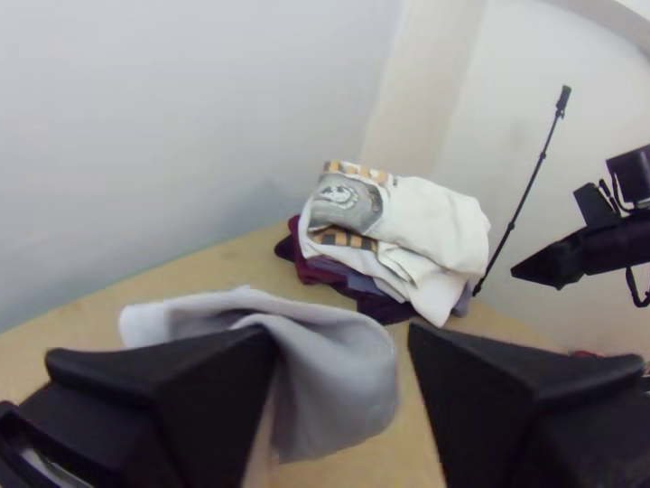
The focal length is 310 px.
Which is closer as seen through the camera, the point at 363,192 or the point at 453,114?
the point at 363,192

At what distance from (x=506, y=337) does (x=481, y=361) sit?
22.73 inches

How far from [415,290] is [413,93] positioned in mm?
902

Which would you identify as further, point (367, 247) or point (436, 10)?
point (436, 10)

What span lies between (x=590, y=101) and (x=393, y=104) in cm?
110.5

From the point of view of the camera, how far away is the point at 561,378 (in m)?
0.040

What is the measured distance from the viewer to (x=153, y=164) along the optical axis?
1.447 ft

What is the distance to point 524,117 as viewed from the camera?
1.284 meters

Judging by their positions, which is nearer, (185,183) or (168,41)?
(168,41)

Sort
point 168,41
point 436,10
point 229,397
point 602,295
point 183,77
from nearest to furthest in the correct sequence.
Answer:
point 229,397, point 168,41, point 183,77, point 436,10, point 602,295

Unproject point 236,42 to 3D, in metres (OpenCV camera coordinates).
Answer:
(-0.159, -0.347, 0.443)

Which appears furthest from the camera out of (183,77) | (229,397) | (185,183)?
(185,183)

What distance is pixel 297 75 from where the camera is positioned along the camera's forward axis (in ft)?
1.971

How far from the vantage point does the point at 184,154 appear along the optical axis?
0.487m

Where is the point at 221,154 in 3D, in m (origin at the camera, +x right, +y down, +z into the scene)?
(-0.198, -0.169, 0.554)

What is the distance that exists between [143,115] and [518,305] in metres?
1.981

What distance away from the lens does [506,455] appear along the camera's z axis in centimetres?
4.3

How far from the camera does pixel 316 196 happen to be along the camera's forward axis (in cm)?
49.8

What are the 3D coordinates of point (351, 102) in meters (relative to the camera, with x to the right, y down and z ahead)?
(0.070, -0.396, 0.808)

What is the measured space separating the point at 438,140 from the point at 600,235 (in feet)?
4.758

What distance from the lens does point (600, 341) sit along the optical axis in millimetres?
1300

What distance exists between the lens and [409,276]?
0.460m

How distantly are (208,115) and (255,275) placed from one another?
293mm
